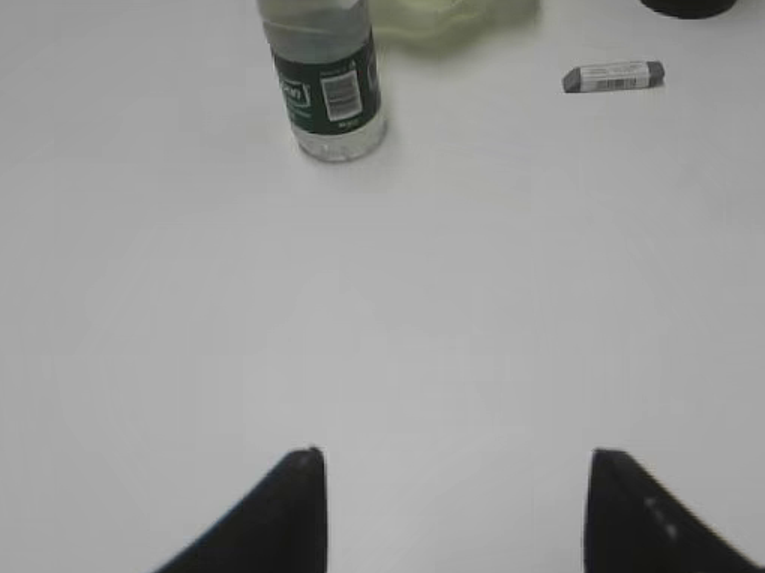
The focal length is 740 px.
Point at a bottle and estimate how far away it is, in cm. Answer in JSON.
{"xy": [315, 20], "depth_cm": 39.0}
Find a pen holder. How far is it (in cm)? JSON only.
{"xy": [672, 0], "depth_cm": 52.6}
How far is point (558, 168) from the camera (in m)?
0.459
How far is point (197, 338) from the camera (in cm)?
40.1
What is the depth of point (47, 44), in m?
0.545
